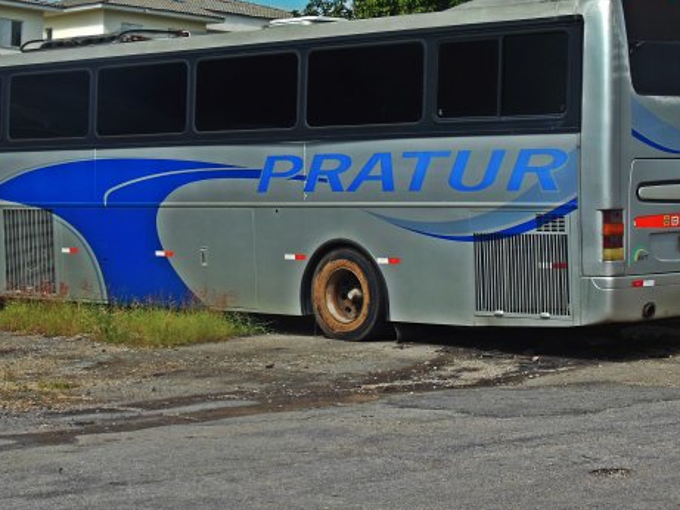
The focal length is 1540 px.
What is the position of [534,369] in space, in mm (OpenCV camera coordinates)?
(1796, 1054, 14275)

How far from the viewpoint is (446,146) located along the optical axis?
15288 mm

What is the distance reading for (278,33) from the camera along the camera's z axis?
667 inches

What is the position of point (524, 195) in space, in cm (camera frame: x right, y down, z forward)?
(175, -57, 1466)

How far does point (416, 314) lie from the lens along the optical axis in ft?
51.6

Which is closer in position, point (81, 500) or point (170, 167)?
point (81, 500)

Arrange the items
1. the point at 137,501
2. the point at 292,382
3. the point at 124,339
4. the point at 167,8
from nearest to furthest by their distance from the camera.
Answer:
the point at 137,501 < the point at 292,382 < the point at 124,339 < the point at 167,8

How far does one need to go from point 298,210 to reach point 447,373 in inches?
135

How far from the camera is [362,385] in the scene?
1324 centimetres

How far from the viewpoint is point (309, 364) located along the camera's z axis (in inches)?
574

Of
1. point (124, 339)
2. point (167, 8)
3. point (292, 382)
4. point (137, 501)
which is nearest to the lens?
point (137, 501)

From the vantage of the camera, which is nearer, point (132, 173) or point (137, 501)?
point (137, 501)

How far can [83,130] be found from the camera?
62.0 feet

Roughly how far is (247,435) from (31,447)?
1410mm

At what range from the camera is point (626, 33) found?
1426cm

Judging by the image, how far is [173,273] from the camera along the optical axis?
18.1 metres

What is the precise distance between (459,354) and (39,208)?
264 inches

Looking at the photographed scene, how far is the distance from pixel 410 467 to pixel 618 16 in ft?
21.9

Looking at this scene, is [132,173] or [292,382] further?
[132,173]

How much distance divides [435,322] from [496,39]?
2897 millimetres

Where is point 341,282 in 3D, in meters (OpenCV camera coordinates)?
(0.02, 0.29, 16.58)

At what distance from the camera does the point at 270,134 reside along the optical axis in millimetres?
16918

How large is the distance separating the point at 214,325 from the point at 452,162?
3.30 meters
